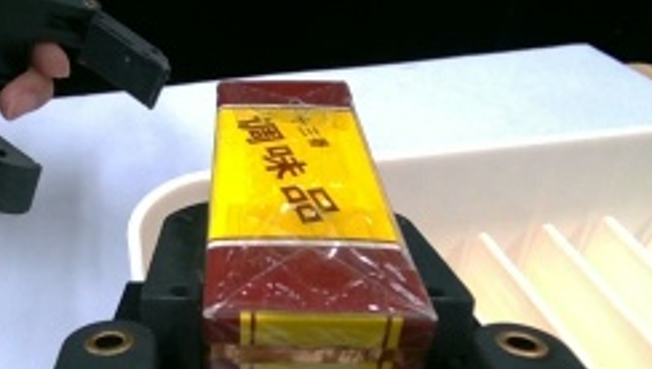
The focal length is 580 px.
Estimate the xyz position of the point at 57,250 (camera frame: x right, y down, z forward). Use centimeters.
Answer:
(-13.0, 3.1, 26.4)

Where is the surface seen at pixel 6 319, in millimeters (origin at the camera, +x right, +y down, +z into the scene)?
(-136, 57, 226)

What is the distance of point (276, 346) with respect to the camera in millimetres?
68

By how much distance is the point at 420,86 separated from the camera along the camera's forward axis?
16.78 inches

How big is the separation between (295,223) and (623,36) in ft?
4.719

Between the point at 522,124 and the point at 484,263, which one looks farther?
the point at 522,124

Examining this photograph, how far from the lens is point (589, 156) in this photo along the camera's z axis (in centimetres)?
20.7

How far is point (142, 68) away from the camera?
24.2 cm

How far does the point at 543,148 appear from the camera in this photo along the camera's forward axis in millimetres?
200

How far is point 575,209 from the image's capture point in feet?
0.711

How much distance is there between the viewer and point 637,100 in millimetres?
440

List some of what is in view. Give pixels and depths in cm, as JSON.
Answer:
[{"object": "red-and-yellow seasoning box", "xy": [305, 300], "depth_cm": 6.8}]

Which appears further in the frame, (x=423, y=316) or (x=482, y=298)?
(x=482, y=298)

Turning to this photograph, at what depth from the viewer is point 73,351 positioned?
0.215 feet

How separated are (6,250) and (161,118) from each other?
13.8 cm

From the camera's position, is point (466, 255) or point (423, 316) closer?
point (423, 316)

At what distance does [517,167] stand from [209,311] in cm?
15.4

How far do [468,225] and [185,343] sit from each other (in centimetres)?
14.5
